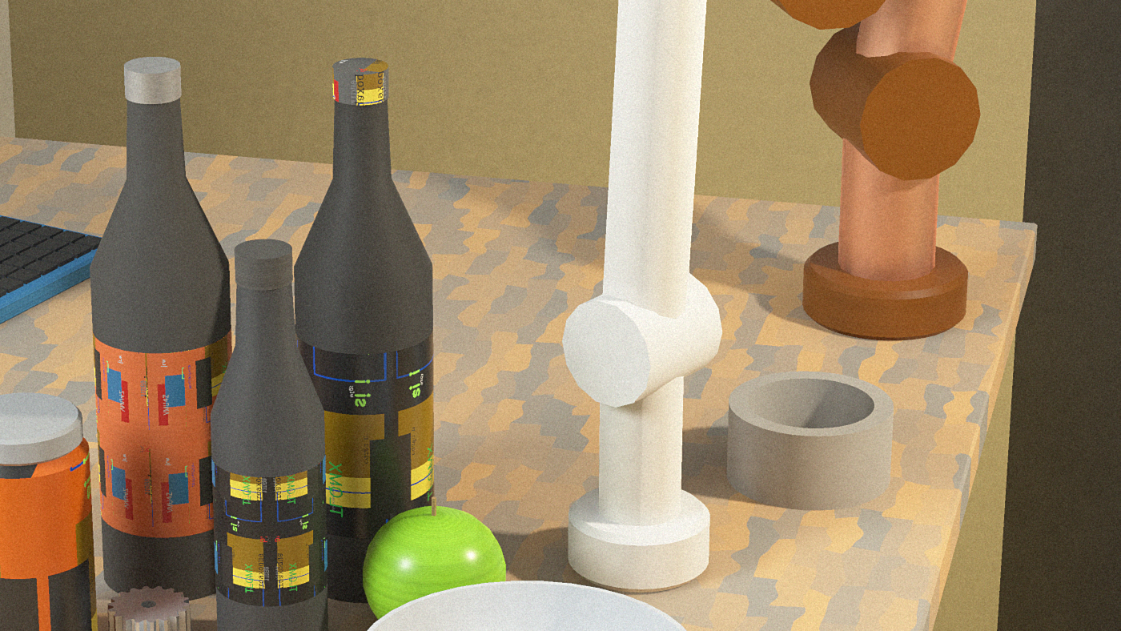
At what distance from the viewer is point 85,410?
215.4cm

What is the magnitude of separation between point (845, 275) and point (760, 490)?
296 mm

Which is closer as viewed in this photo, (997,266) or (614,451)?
(614,451)

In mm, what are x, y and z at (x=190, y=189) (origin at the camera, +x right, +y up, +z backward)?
(-200, 68, -1855)

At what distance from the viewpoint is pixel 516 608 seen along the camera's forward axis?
180.2cm

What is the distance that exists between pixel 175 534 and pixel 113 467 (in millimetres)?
51

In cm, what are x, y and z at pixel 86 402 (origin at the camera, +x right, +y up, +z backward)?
(-30.0, -5.5, -216.6)

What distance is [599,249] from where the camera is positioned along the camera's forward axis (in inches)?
95.61

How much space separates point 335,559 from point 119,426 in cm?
14.1

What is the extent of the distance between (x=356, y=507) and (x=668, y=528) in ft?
0.579

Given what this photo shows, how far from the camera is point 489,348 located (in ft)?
7.398

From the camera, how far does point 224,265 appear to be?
186.5 centimetres

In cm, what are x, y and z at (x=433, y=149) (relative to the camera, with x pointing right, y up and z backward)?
(-19.4, 25.4, -523.2)

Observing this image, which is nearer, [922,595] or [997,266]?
[922,595]

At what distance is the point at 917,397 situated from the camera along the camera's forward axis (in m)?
2.185

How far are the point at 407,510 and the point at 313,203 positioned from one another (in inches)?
25.68

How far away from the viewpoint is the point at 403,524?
1.841m

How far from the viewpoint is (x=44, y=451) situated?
69.69 inches

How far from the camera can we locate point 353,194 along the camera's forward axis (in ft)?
6.036

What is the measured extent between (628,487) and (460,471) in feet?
0.616
